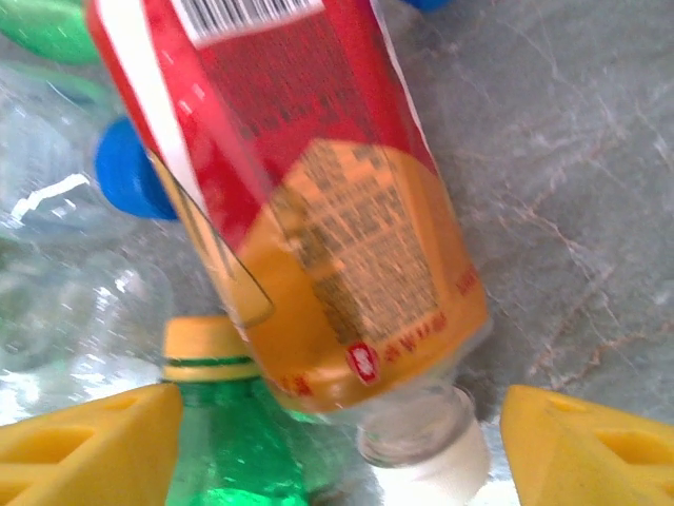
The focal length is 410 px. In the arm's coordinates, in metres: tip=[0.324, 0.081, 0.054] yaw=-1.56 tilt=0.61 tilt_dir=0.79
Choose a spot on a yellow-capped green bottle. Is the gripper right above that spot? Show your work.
Yellow-capped green bottle: pixel (235, 459)
Going straight down, the gripper lands at: (397, 359)
Gap right in the image ≈ -0.040 m
Gap up in the image ≈ -0.028 m
Image right, in the arm's axes = (cos(yaw), sin(yaw)) = (cos(-1.56), sin(-1.56)) = (0.011, -1.000)
Image up, in the arm's axes = (-sin(yaw), cos(yaw)) = (1.000, 0.011)
Move = gap right × image right + gap up × image up = -0.040 × (0.011, -1.000) + (-0.028) × (1.000, 0.011) = (-0.028, 0.040) m
Goal = tip + move = (0.324, 0.081) + (-0.028, 0.040) = (0.296, 0.121) m
Distance to move = √((-0.028)² + 0.040²) = 0.049 m
Lined up (within 0.02 m)? 0.049 ≥ 0.02, so no
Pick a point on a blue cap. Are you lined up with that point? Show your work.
Blue cap: pixel (130, 183)
Going straight down, the gripper lands at: (397, 359)
Gap right in the image ≈ -0.061 m
Gap up in the image ≈ 0.053 m
Image right, in the arm's axes = (cos(yaw), sin(yaw)) = (cos(-1.56), sin(-1.56)) = (0.011, -1.000)
Image up, in the arm's axes = (-sin(yaw), cos(yaw)) = (1.000, 0.011)
Move = gap right × image right + gap up × image up = -0.061 × (0.011, -1.000) + 0.053 × (1.000, 0.011) = (0.052, 0.062) m
Goal = tip + move = (0.324, 0.081) + (0.052, 0.062) = (0.376, 0.143) m
Distance to move = √(0.052² + 0.062²) = 0.081 m
Lined up (within 0.02 m)? 0.081 ≥ 0.02, so no
